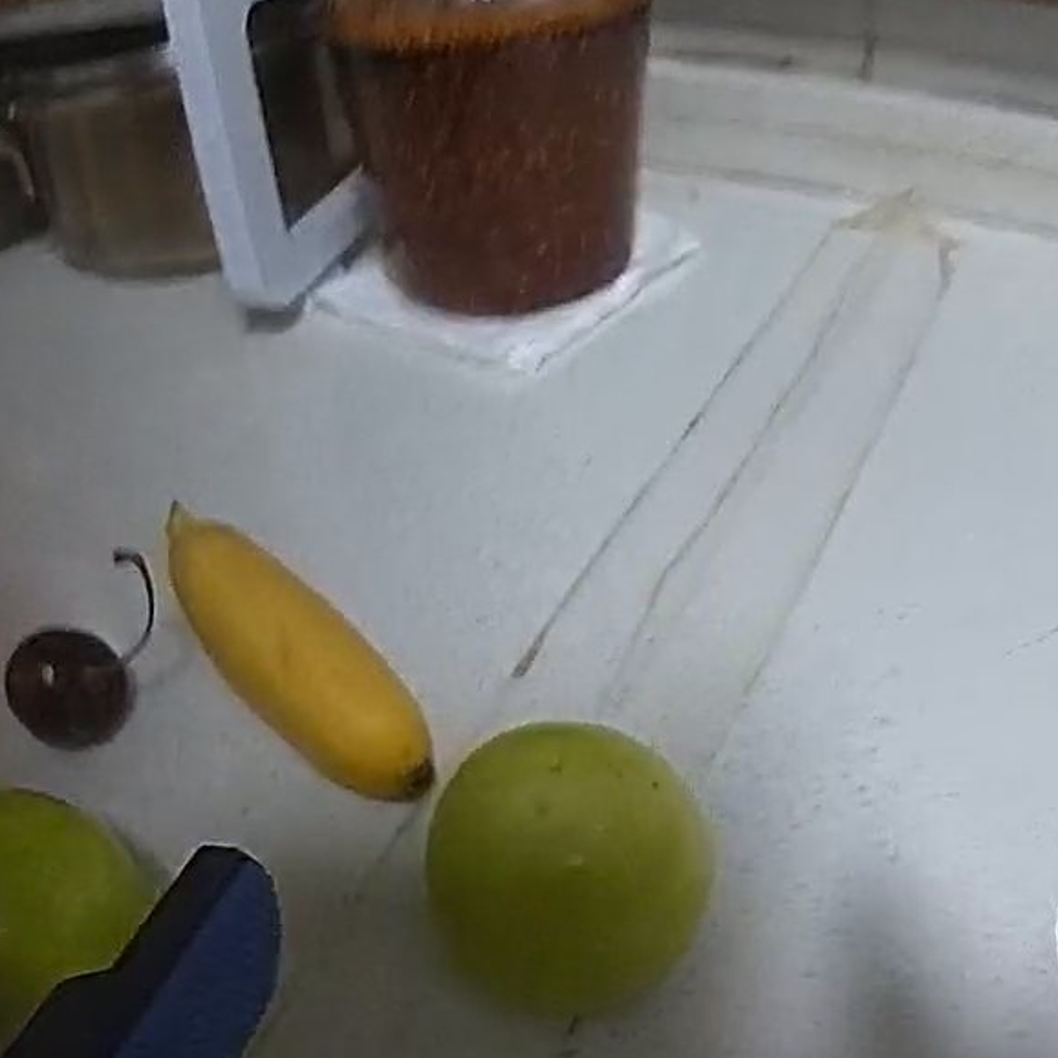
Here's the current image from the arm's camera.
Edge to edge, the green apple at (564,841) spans 4.6 centimetres.
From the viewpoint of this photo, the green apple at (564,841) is 16.7 centimetres away.
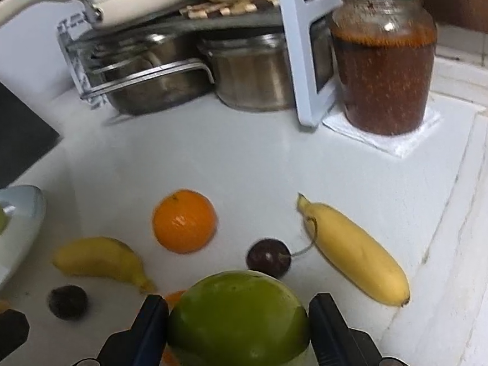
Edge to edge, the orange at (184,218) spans 4.6 centimetres.
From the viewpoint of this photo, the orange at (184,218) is 23.5 centimetres away.
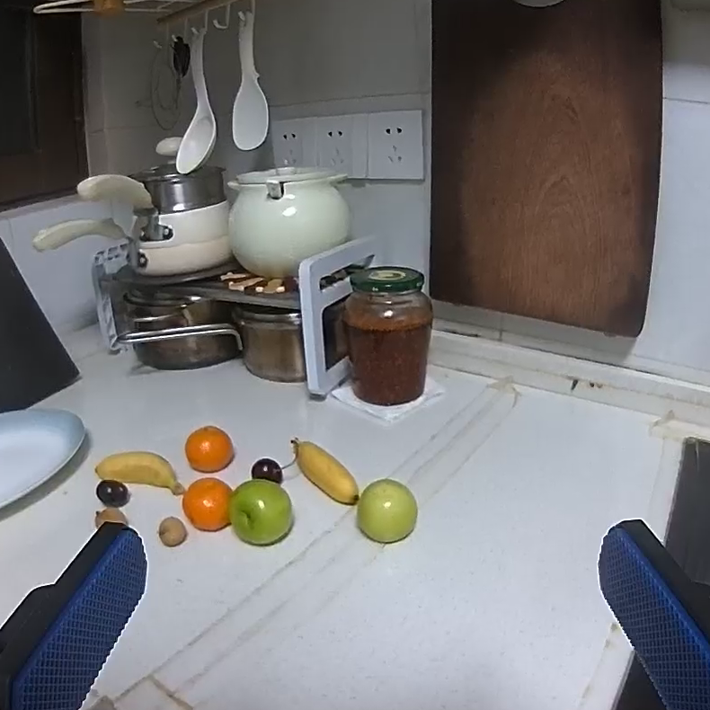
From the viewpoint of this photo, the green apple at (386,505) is 41.7 centimetres away.
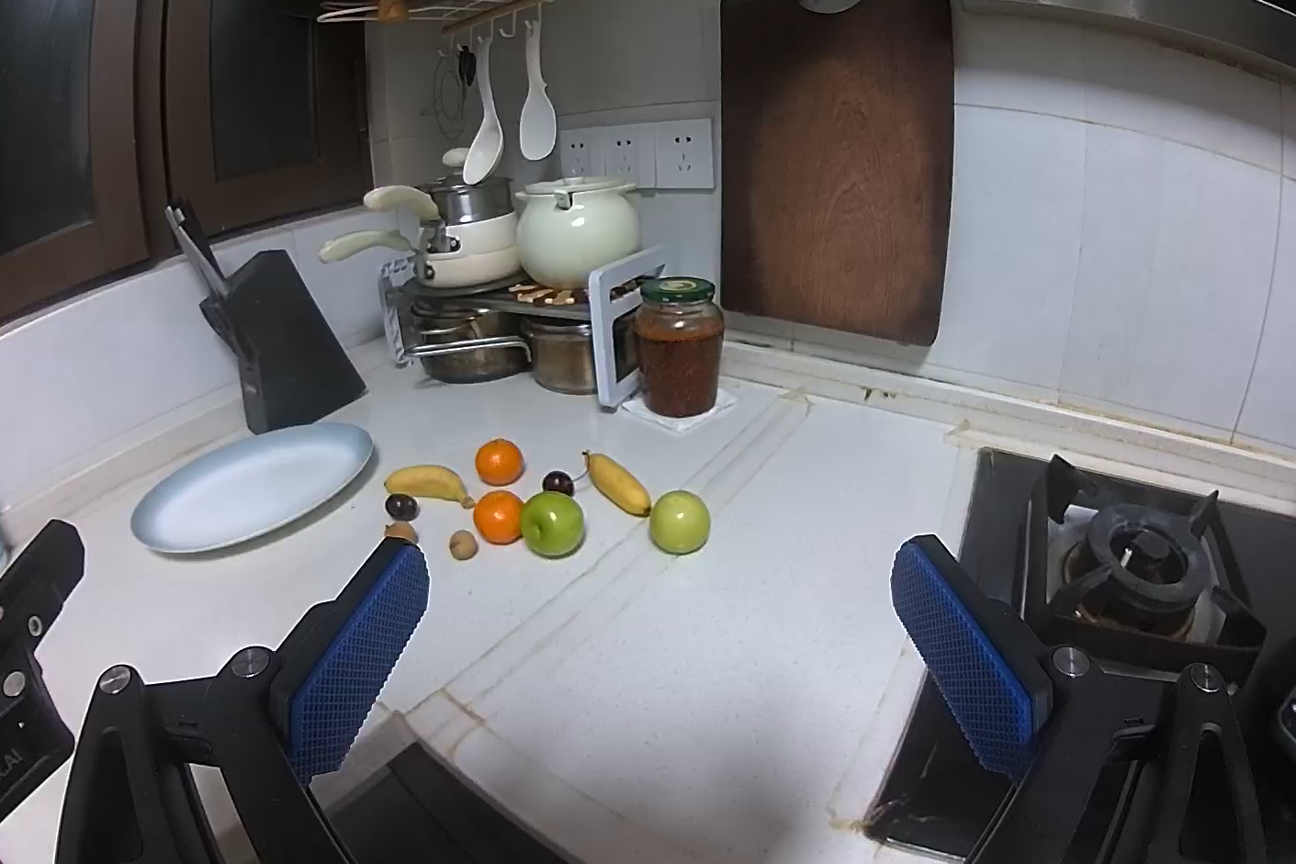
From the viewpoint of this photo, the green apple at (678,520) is 42.2 centimetres away.
